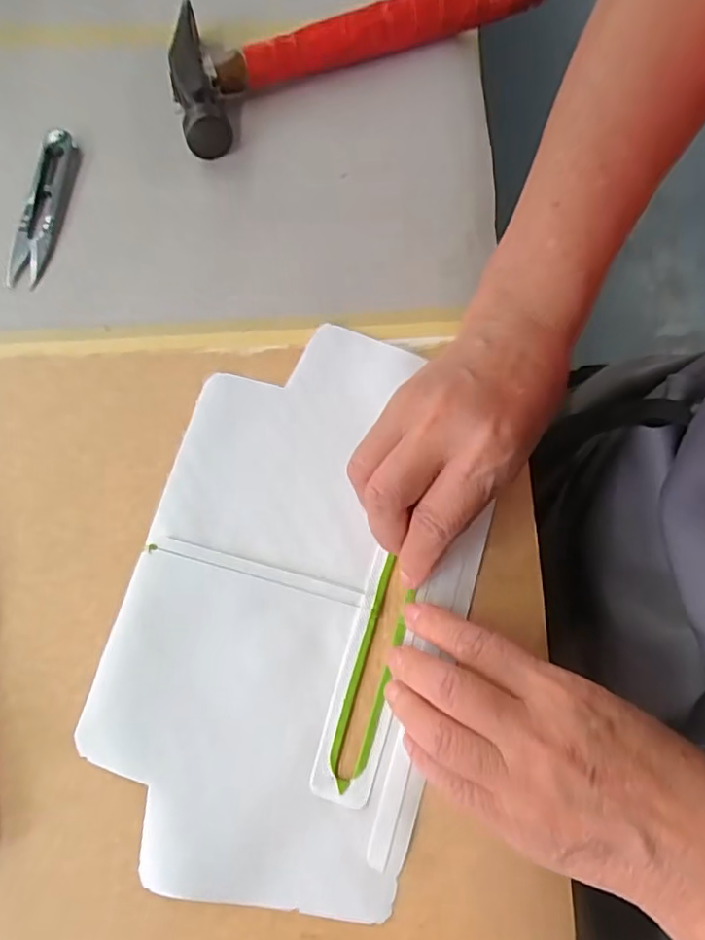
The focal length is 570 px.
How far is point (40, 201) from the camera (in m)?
0.345
